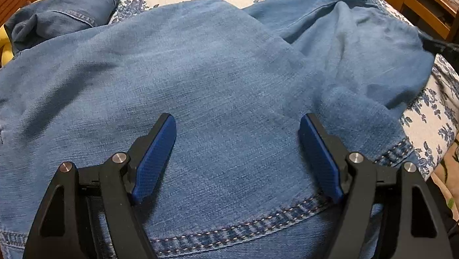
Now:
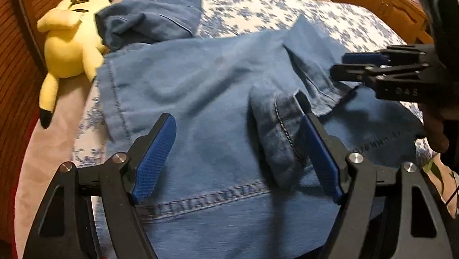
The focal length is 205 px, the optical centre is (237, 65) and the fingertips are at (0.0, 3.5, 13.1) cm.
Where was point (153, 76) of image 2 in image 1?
[25, 87]
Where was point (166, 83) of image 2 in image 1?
[32, 94]
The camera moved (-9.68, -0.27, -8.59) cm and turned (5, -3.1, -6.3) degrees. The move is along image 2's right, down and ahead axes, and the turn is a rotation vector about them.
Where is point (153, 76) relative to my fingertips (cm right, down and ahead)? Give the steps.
Match in image 1: (25, 87)
Lens distortion: too large to triangulate
Estimated depth ≈ 20.0 cm
Right of the camera ≈ -8.7 cm
Down from the camera ≈ 1.1 cm
Offset = (right, down, depth) − fingertips = (-8.7, 1.1, 20.0) − (0.0, 3.5, 13.1) = (-8.7, -2.4, 6.9) cm
Between the fingers? no
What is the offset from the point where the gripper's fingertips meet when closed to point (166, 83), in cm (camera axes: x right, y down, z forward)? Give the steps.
Match in image 1: (32, 94)
Lens distortion: too large to triangulate
Estimated depth ≈ 19.7 cm
Right of the camera ≈ -7.2 cm
Down from the camera ≈ 1.7 cm
Offset = (right, down, depth) − fingertips = (-7.2, 1.7, 19.7) − (0.0, 3.5, 13.1) = (-7.2, -1.8, 6.6) cm
Between the fingers? no
